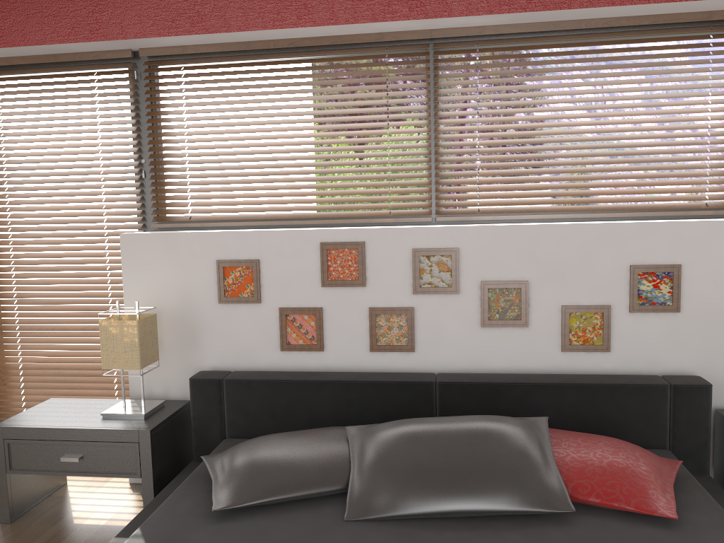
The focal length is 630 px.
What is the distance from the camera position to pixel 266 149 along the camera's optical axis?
3084 mm

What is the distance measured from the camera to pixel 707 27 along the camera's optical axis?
2755 mm

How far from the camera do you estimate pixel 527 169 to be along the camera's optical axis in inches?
115

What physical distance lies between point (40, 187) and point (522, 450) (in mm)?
2707

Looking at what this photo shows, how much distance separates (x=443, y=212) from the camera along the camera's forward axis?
298 centimetres

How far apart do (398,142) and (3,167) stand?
2.07 meters

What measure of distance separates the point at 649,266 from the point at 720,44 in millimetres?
1056

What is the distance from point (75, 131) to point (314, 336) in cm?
164

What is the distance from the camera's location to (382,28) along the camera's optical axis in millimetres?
2858

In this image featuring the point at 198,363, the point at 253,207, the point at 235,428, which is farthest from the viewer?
the point at 253,207

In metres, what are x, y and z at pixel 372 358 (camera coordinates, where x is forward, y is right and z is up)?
(2.81, 0.05, -0.39)

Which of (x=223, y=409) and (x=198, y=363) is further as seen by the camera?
(x=198, y=363)

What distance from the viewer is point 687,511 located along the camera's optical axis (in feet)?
6.47

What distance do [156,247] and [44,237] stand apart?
2.60 ft

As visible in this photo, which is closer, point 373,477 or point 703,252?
point 373,477

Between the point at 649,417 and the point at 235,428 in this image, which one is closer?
the point at 649,417

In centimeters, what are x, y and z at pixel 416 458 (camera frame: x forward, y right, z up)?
(204, 18, -61)

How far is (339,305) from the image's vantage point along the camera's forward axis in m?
2.81

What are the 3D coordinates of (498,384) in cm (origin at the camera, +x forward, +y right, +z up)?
(256, 56, -46)

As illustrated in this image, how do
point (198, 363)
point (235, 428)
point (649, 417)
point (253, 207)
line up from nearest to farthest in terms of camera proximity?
point (649, 417) < point (235, 428) < point (198, 363) < point (253, 207)

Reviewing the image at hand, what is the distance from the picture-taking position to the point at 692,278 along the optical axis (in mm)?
2595

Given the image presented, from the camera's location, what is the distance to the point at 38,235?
10.8ft

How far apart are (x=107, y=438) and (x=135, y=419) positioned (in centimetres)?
14
